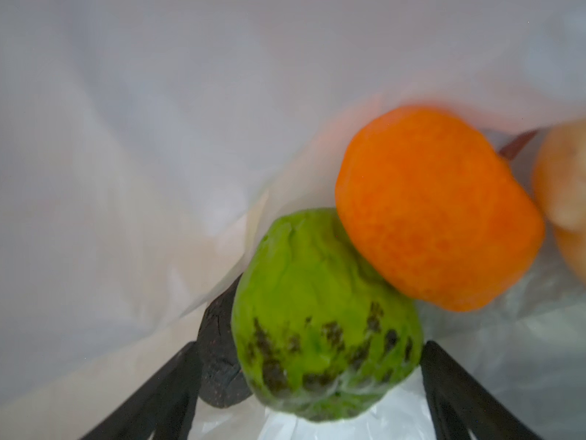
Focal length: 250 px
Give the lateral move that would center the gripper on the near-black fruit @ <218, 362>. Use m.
For the near-black fruit @ <218, 362>: 0.052 meters to the left.
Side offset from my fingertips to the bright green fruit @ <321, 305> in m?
Around 0.002 meters to the right.
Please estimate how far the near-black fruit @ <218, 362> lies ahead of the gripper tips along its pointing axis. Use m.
About 0.025 meters.
